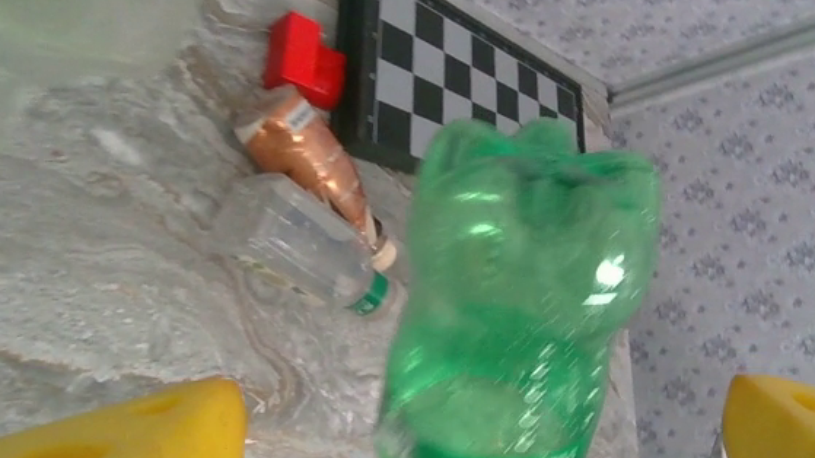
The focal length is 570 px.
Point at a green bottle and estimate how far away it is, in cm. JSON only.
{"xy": [511, 325], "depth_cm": 12.4}
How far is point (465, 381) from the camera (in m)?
0.127
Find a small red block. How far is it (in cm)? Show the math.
Location: (302, 57)
Opposite edges: (269, 45), (345, 75)
Size in pixels = √((345 - 269)² + (75 - 45)²) = 82 px
Physical size ≈ 6.6 cm
Depth = focal length × physical size / size in pixels = 570 × 6.6 / 82 = 45.9 cm
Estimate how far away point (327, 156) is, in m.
0.416
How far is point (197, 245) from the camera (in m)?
0.394
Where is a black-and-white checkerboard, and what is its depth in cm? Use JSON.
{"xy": [438, 85], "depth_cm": 55.3}
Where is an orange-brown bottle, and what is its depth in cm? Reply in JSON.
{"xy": [311, 155], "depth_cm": 40.7}
